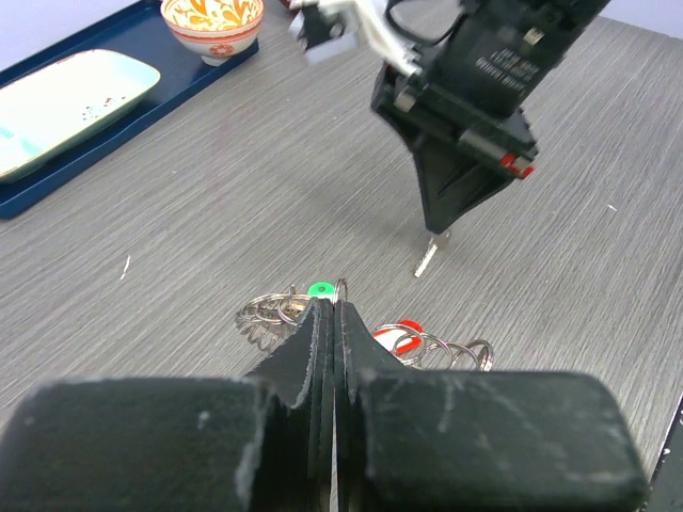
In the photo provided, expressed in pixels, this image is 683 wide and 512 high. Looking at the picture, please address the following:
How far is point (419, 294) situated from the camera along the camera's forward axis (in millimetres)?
317

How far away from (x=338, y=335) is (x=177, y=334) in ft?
0.751

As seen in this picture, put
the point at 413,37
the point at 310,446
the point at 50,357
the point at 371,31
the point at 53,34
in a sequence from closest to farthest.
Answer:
the point at 310,446 → the point at 371,31 → the point at 413,37 → the point at 50,357 → the point at 53,34

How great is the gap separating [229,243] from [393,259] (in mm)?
135

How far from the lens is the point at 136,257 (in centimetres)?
34.1

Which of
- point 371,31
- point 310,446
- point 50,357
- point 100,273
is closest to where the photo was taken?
point 310,446

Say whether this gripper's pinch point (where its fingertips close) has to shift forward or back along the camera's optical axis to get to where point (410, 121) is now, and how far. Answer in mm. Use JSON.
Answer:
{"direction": "forward", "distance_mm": 86}

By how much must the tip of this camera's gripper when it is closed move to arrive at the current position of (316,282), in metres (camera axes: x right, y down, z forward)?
(-0.017, 0.000, 0.175)

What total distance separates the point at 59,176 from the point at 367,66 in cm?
35.2

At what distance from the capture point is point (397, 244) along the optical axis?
344 mm

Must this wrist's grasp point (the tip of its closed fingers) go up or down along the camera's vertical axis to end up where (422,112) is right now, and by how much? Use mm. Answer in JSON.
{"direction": "up", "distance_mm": 98}

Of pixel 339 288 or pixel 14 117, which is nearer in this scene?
pixel 339 288

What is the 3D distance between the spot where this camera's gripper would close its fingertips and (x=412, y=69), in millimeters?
143

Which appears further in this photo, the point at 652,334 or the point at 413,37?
the point at 652,334

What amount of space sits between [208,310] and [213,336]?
0.022 metres

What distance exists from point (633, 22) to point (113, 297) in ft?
2.343

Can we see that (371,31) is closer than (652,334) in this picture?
Yes

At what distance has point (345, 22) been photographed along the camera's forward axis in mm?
213

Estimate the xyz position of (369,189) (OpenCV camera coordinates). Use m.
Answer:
(0.025, -0.063, 0.382)

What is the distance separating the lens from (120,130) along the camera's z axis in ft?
1.401

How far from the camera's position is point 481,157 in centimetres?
23.7

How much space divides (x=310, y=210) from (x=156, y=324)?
0.506 feet

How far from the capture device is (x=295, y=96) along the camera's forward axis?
0.469m

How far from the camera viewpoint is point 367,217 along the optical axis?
363 mm

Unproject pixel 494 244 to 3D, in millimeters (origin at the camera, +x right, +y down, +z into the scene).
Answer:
(125, -11, 343)

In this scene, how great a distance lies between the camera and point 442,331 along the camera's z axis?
29.8 centimetres

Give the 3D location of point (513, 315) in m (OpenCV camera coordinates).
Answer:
(0.125, 0.042, 0.305)
